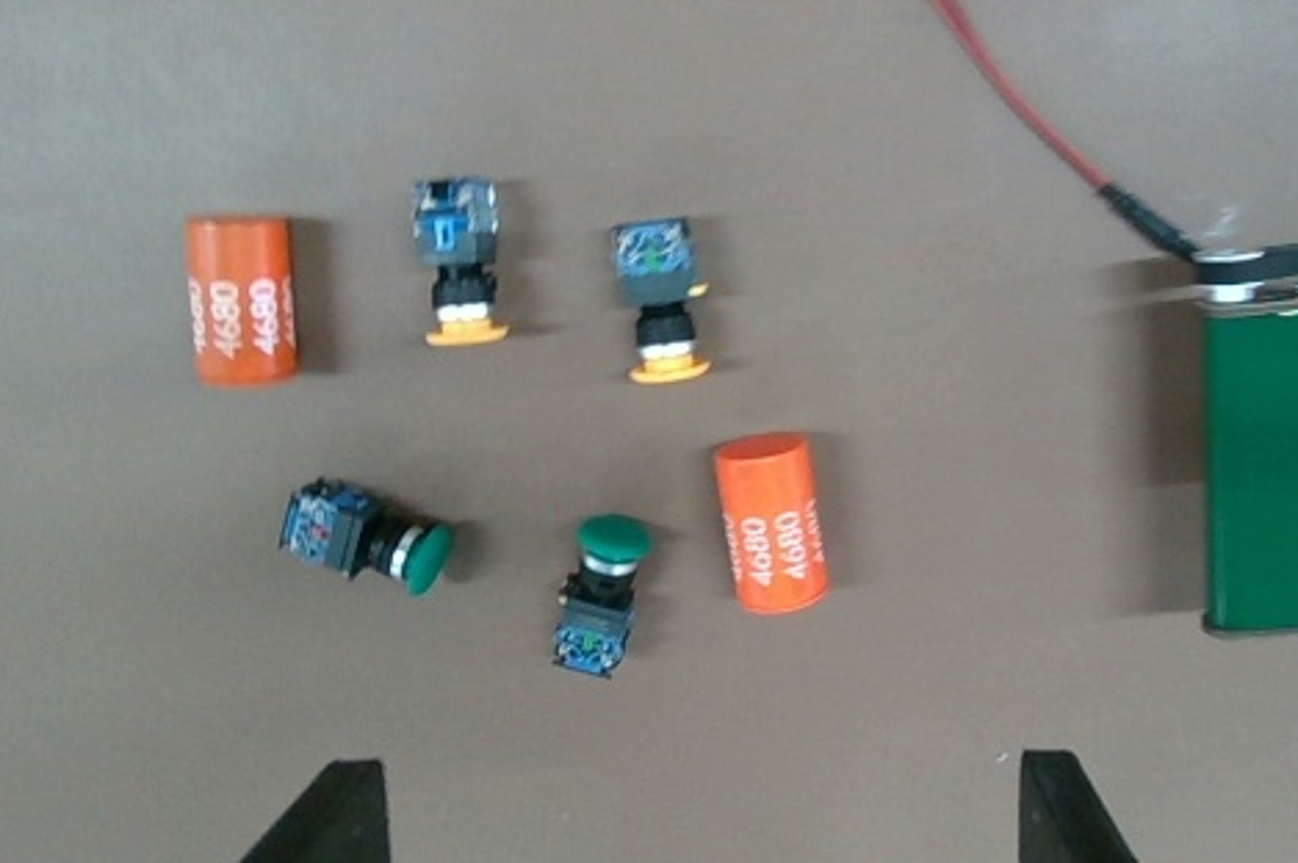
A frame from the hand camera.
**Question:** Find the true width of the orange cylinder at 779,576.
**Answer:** Approx. 4.5 centimeters

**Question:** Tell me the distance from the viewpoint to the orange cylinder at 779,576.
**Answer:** Approx. 52.6 centimeters

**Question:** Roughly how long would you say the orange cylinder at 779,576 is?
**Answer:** Approx. 8.7 centimeters

